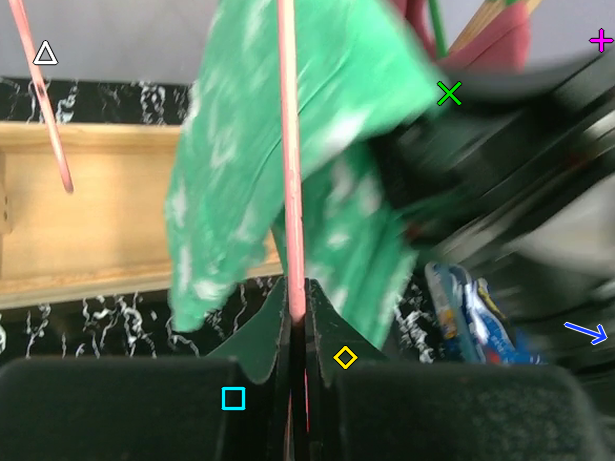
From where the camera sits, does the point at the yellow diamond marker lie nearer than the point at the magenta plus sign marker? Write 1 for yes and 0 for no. 1
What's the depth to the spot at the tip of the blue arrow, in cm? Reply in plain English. The estimated depth of the spot at the tip of the blue arrow from the camera is 13.6 cm.
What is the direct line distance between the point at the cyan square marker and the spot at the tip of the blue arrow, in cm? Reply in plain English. The point at the cyan square marker and the spot at the tip of the blue arrow are 14.9 cm apart.
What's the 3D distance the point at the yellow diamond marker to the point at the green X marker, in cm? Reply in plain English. Between the point at the yellow diamond marker and the point at the green X marker, the distance is 11.7 cm.
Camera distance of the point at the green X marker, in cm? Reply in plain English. The camera is separated from the point at the green X marker by 15.5 cm.
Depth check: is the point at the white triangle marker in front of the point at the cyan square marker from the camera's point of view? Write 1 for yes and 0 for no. 0
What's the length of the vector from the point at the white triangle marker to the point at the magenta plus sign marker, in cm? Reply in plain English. The vector from the point at the white triangle marker to the point at the magenta plus sign marker has a length of 84.3 cm.
